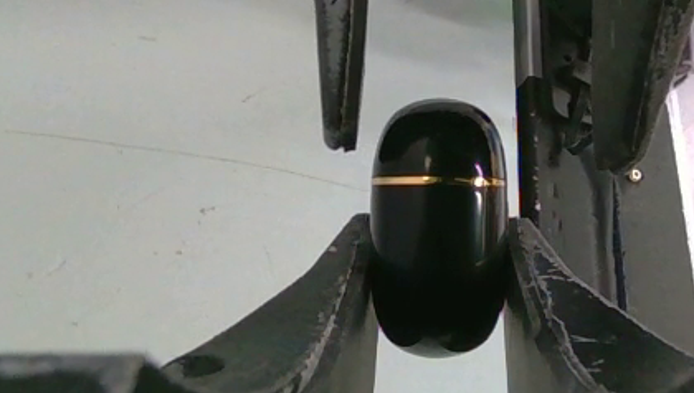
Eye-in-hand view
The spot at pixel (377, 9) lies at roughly 46.6 centimeters from the camera.
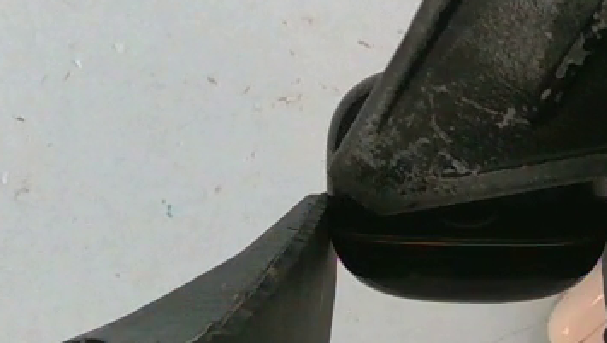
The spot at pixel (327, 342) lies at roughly 13.4 centimeters from the camera.
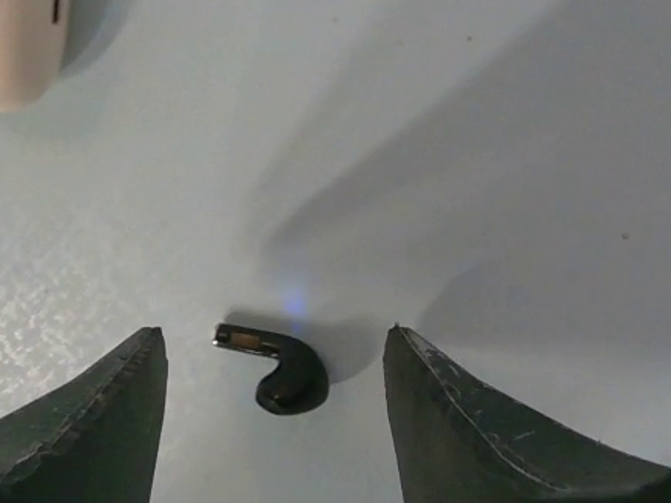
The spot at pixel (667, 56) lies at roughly 12.6 centimeters from the camera.
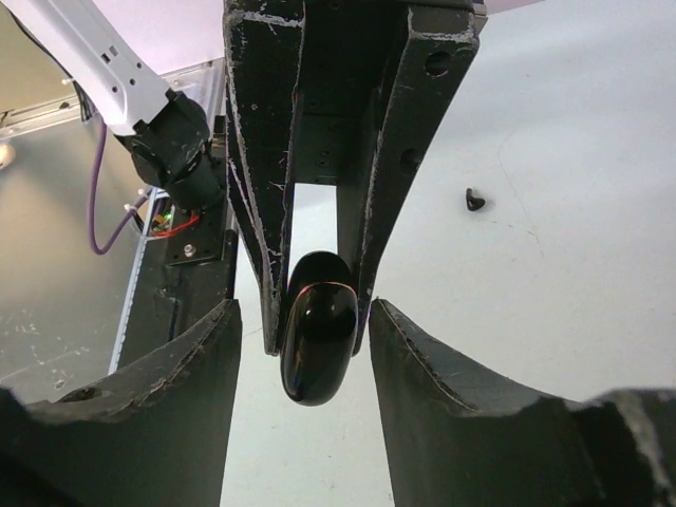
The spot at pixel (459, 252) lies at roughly 45.2 centimeters from the camera.
